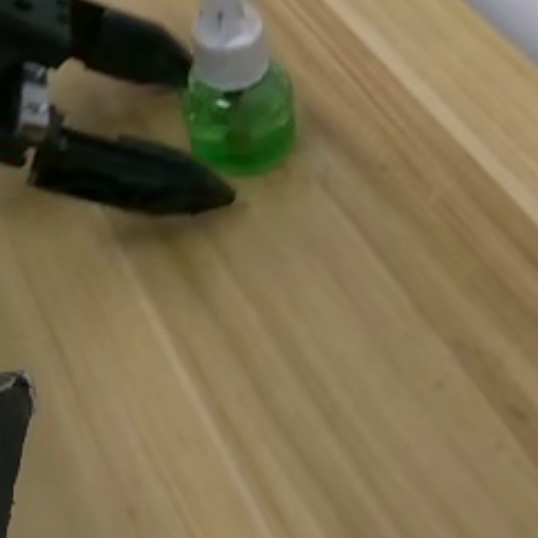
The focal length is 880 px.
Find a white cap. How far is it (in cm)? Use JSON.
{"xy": [229, 59], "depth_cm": 31.6}
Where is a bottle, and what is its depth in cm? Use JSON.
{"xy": [240, 113], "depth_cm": 33.1}
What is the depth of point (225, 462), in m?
0.270
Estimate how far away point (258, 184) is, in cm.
34.1
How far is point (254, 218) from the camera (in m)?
0.330
